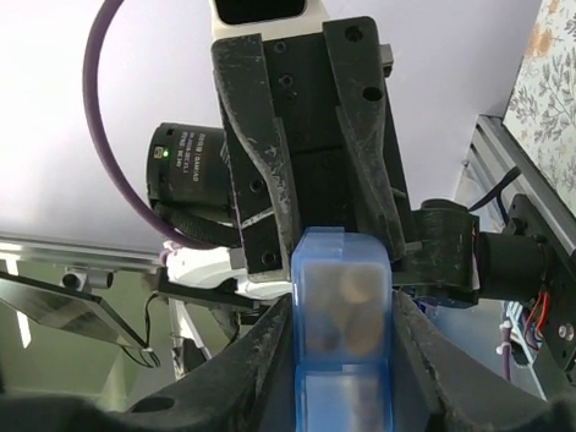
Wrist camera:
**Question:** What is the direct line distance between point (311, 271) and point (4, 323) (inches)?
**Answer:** 139.8

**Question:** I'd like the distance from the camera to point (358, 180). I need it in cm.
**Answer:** 18.9

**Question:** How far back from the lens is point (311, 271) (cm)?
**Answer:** 12.1

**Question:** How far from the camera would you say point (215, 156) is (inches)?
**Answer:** 12.0

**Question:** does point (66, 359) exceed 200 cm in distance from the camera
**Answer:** Yes.

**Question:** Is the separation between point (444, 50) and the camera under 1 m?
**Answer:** Yes.

